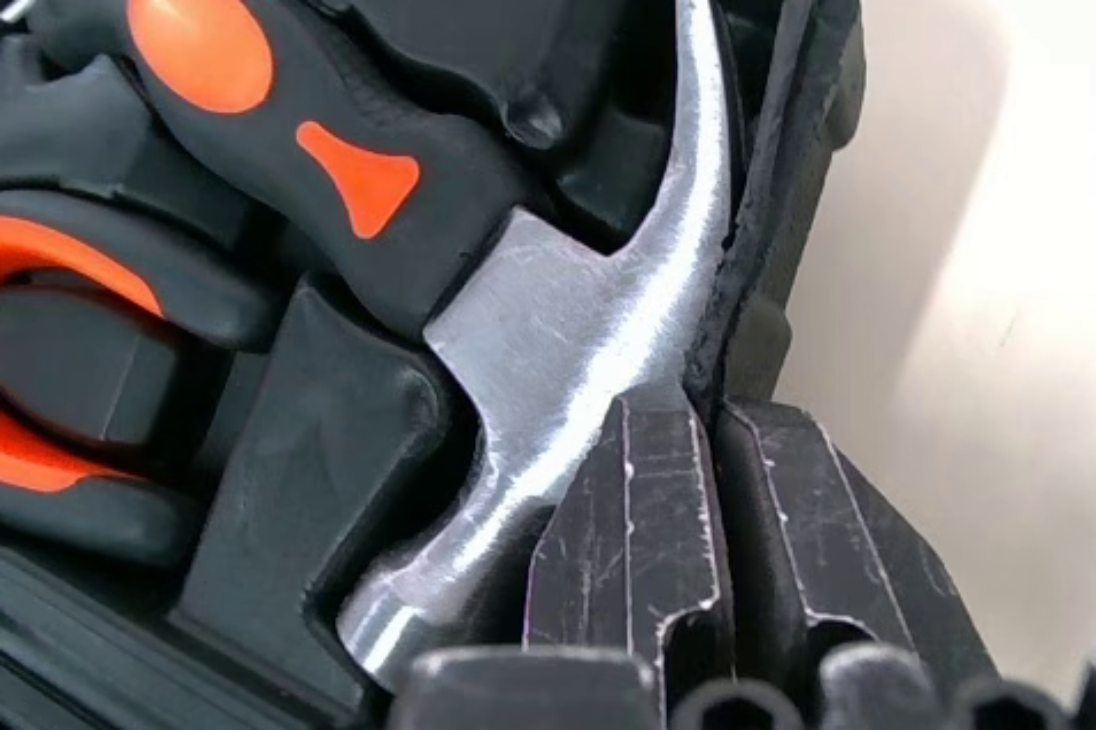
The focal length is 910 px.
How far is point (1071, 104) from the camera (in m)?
0.129
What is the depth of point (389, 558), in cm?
11.0
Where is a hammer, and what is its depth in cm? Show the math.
Location: (582, 361)
Endpoints: (351, 657), (727, 94)
Apparent span = sqrt((727 - 351)^2 + (657 - 94)^2) = 677 px
Physical span ≈ 7.9 cm
Depth = focal length * physical span / apparent span = 910 * 7.9 / 677 = 10.6 cm
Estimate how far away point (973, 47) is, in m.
0.136
